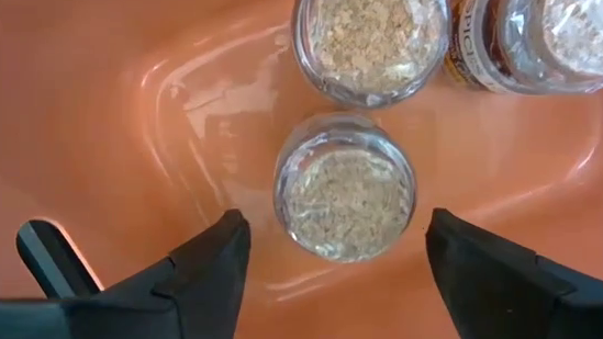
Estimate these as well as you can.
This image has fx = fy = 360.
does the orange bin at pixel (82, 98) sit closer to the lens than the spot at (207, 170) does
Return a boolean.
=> True
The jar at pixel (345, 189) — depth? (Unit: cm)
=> 8.9 cm, roughly.
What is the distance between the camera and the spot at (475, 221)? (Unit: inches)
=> Approximately 6.0 in.
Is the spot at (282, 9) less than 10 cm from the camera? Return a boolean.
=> False
